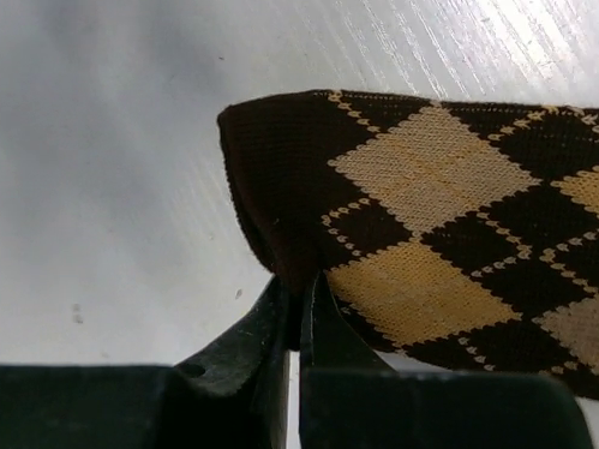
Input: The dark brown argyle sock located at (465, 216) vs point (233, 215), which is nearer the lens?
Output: dark brown argyle sock located at (465, 216)
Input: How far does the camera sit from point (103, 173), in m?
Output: 0.182
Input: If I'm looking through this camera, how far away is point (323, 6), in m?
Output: 0.135
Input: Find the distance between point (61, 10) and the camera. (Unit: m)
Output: 0.176
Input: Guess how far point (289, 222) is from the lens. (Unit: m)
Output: 0.140
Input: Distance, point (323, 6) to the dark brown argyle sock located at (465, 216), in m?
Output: 0.072
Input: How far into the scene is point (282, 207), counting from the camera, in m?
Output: 0.140
